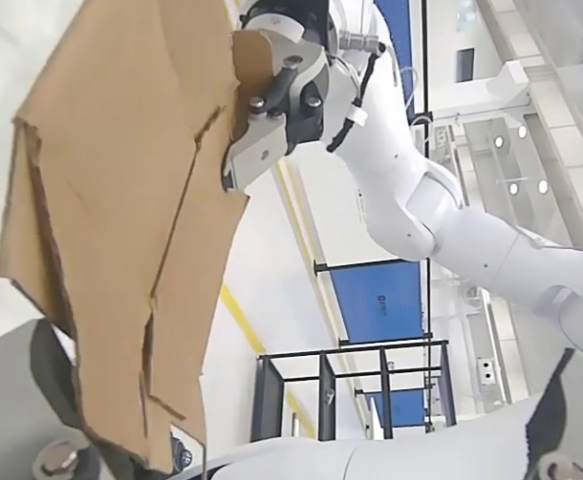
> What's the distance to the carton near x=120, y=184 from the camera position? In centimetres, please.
14.6 cm.
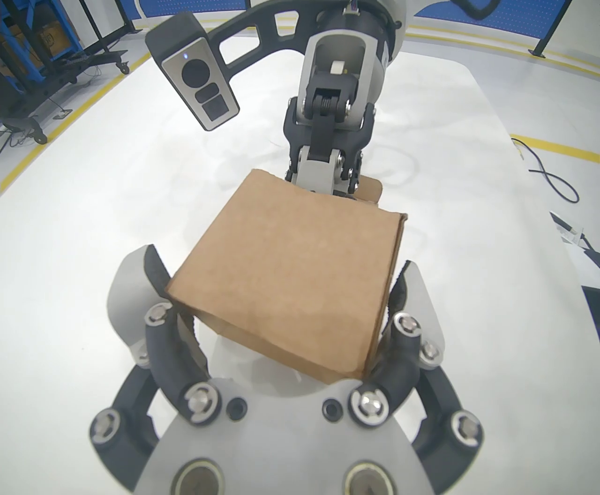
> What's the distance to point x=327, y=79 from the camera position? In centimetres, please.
11.5 cm.
